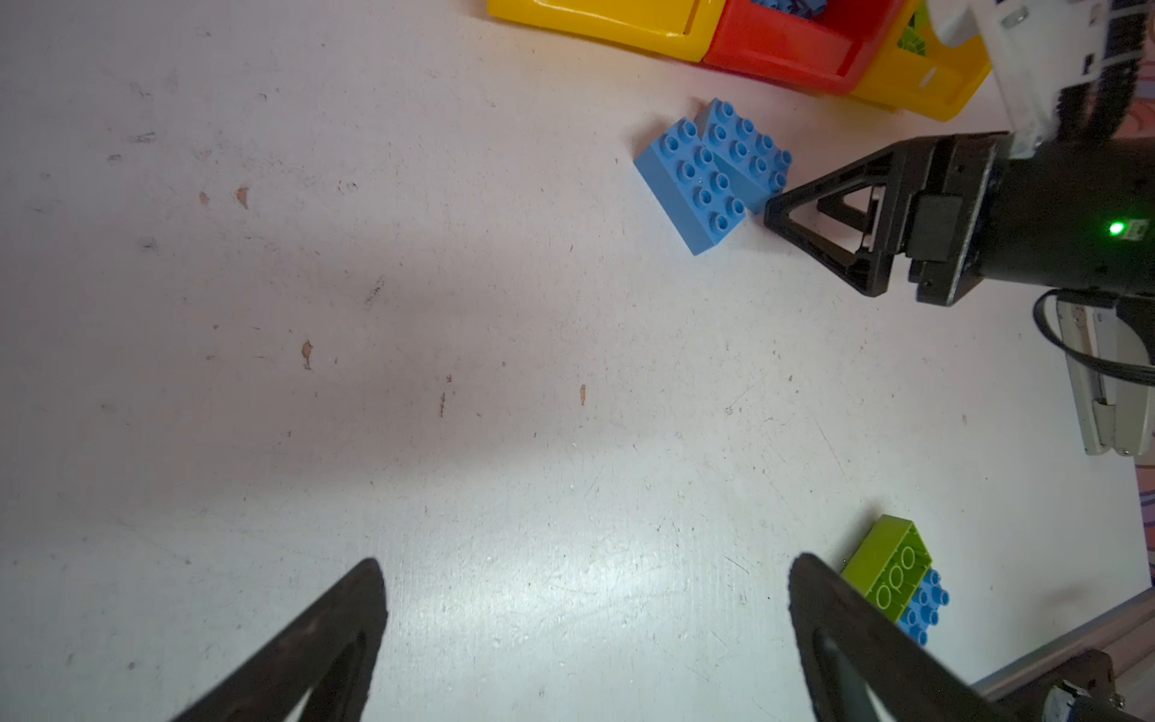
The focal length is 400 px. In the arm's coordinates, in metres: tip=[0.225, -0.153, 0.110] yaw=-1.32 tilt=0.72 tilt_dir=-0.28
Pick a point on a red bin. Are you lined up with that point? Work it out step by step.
Red bin: at (816, 53)
Going straight down, the gripper lands at: (493, 501)
Gap right in the image ≈ 0.181 m
Gap up in the image ≈ 0.240 m
Image right, in the arm's axes = (cos(yaw), sin(yaw)) = (cos(-1.32), sin(-1.32)) = (0.248, -0.969)
Image up, in the arm's axes = (-sin(yaw), cos(yaw)) = (0.969, 0.248)
Move = gap right × image right + gap up × image up = 0.181 × (0.248, -0.969) + 0.240 × (0.969, 0.248) = (0.277, -0.116) m
Goal = tip + move = (0.225, -0.153) + (0.277, -0.116) = (0.502, -0.269) m
Distance to move = √(0.277² + (-0.116)²) = 0.300 m
Lined up (within 0.02 m)? 0.300 ≥ 0.02, so no
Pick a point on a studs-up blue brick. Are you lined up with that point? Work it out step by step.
Studs-up blue brick: at (680, 171)
Going straight down, the gripper lands at: (493, 501)
Gap right in the image ≈ 0.092 m
Gap up in the image ≈ 0.159 m
Image right, in the arm's axes = (cos(yaw), sin(yaw)) = (cos(-1.32), sin(-1.32)) = (0.248, -0.969)
Image up, in the arm's axes = (-sin(yaw), cos(yaw)) = (0.969, 0.248)
Move = gap right × image right + gap up × image up = 0.092 × (0.248, -0.969) + 0.159 × (0.969, 0.248) = (0.177, -0.050) m
Goal = tip + move = (0.225, -0.153) + (0.177, -0.050) = (0.402, -0.203) m
Distance to move = √(0.177² + (-0.050)²) = 0.184 m
Lined up (within 0.02 m)? 0.184 ≥ 0.02, so no
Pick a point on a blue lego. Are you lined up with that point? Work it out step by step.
Blue lego: at (932, 597)
Going straight down, the gripper lands at: (493, 501)
Gap right in the image ≈ 0.283 m
Gap up in the image ≈ -0.077 m
Image right, in the arm's axes = (cos(yaw), sin(yaw)) = (cos(-1.32), sin(-1.32)) = (0.248, -0.969)
Image up, in the arm's axes = (-sin(yaw), cos(yaw)) = (0.969, 0.248)
Move = gap right × image right + gap up × image up = 0.283 × (0.248, -0.969) + (-0.077) × (0.969, 0.248) = (-0.004, -0.293) m
Goal = tip + move = (0.225, -0.153) + (-0.004, -0.293) = (0.221, -0.446) m
Distance to move = √((-0.004)² + (-0.293)²) = 0.293 m
Lined up (within 0.02 m)? 0.293 ≥ 0.02, so no
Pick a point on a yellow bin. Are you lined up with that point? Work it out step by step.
Yellow bin: at (671, 28)
Going straight down, the gripper lands at: (493, 501)
Gap right in the image ≈ 0.081 m
Gap up in the image ≈ 0.225 m
Image right, in the arm's axes = (cos(yaw), sin(yaw)) = (cos(-1.32), sin(-1.32)) = (0.248, -0.969)
Image up, in the arm's axes = (-sin(yaw), cos(yaw)) = (0.969, 0.248)
Move = gap right × image right + gap up × image up = 0.081 × (0.248, -0.969) + 0.225 × (0.969, 0.248) = (0.238, -0.023) m
Goal = tip + move = (0.225, -0.153) + (0.238, -0.023) = (0.463, -0.176) m
Distance to move = √(0.238² + (-0.023)²) = 0.239 m
Lined up (within 0.02 m)? 0.239 ≥ 0.02, so no
